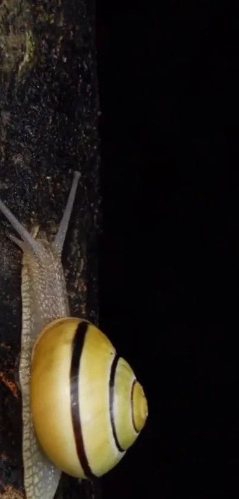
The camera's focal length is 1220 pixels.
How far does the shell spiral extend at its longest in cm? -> 2.1
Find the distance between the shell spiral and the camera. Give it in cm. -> 15.8
